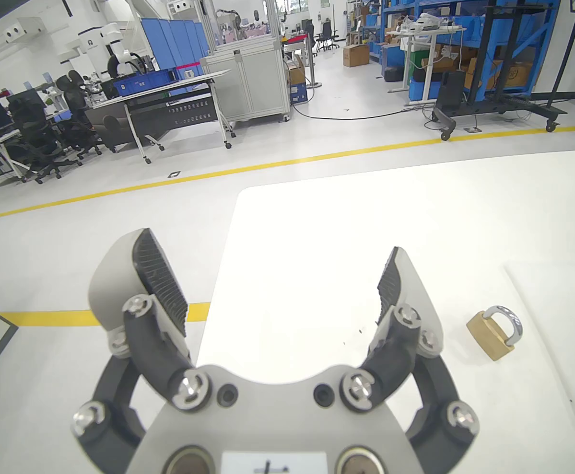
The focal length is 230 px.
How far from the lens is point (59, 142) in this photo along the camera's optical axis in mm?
3233

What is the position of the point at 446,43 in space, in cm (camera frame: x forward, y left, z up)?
(238.2, -175.7, 213.8)

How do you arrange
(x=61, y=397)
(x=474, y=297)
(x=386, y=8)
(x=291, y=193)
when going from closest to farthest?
(x=474, y=297)
(x=291, y=193)
(x=61, y=397)
(x=386, y=8)

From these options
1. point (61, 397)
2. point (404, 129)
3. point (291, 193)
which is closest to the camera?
point (291, 193)

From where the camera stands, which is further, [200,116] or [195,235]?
[200,116]

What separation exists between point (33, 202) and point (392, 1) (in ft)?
20.989

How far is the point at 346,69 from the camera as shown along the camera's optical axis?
472.3 centimetres

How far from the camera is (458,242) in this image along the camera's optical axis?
1.129 ft

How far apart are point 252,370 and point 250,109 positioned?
126.77 inches

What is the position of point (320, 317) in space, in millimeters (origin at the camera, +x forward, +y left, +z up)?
(296, -43, -104)

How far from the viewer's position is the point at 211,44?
2506 millimetres

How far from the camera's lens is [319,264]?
35.4 cm

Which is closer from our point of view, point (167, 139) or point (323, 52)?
point (167, 139)

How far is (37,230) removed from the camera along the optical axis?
1978mm

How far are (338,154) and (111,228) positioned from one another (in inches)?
80.82

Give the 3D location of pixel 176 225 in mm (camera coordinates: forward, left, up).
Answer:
(1666, 826, 86)

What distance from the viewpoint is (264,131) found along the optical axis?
2781 mm

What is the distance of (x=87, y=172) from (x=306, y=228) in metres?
3.683

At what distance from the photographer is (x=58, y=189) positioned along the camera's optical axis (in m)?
2.600

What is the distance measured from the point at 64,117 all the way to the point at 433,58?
5.093 m

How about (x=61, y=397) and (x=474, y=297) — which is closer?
(x=474, y=297)

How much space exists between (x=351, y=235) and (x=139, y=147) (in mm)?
2992

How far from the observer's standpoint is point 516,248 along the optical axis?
1.055 feet
